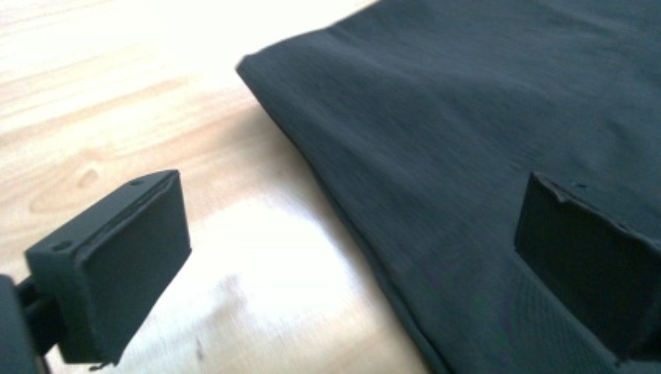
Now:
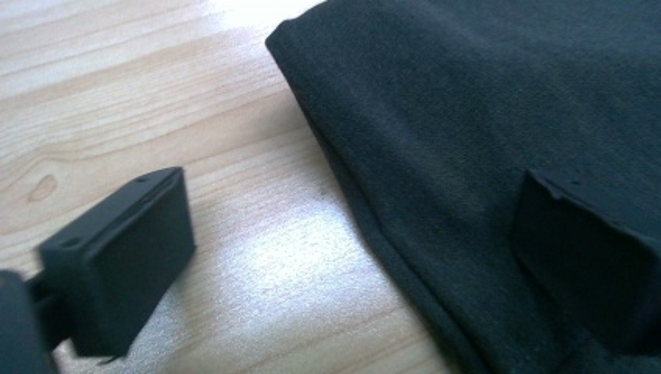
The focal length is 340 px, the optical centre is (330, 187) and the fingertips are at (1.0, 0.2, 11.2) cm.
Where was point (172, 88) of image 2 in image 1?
[172, 107]
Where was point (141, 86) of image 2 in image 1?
[149, 106]
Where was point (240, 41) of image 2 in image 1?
[217, 75]
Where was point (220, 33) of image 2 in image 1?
[203, 69]
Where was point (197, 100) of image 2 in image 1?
[190, 115]
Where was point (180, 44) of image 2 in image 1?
[175, 77]
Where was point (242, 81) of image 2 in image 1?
[221, 102]
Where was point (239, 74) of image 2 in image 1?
[219, 96]
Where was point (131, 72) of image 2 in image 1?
[141, 97]
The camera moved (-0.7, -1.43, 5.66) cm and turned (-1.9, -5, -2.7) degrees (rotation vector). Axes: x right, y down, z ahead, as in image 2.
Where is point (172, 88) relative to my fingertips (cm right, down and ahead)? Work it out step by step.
Match in image 1: (172, 107)
Lens distortion: small
Without the rotation = (172, 107) rotated by (1.9, 5, 2.7) degrees = (210, 92)
Shift in x = 210 − 172 = 38 px
Pixels from centre = 210 − 330 = -120 px
Depth = (focal length × move right − pixels from centre × move ahead) / shift = (340 × (-0.7) − (-120) × 5.66) / 38 = (-238 − (-679.2)) / 38 = 441.2 / 38 = 11.6 cm
Right of the camera = (x − centre x) × depth / focal length = (172 − 330) × 11.6 / 340 = -5.4 cm
Down from the camera = (y − centre y) × depth / focal length = (88 − 187) × 11.6 / 340 = -3.4 cm
Offset = (right, down, depth) − fingertips = (-5.4, -3.4, 11.6) − (1.0, 0.2, 11.2) = (-6.4, -3.6, 0.4) cm
Would the fingertips close on that exact spot? no
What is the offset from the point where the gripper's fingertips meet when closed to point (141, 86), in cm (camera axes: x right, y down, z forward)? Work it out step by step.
Match in image 1: (149, 106)
Lens distortion: small
Without the rotation = (149, 106) rotated by (1.9, 5, 2.7) degrees = (188, 90)
Shift in x = 188 − 141 = 47 px
Pixels from centre = 188 − 330 = -142 px
Depth = (focal length × move right − pixels from centre × move ahead) / shift = (340 × (-0.7) − (-142) × 5.66) / 47 = (-238 − (-803.72)) / 47 = 565.72 / 47 = 12.0 cm
Right of the camera = (x − centre x) × depth / focal length = (141 − 330) × 12.0 / 340 = -6.7 cm
Down from the camera = (y − centre y) × depth / focal length = (86 − 187) × 12.0 / 340 = -3.6 cm
Offset = (right, down, depth) − fingertips = (-6.7, -3.6, 12.0) − (1.0, 0.2, 11.2) = (-7.7, -3.8, 0.8) cm
Would the fingertips close on that exact spot? no
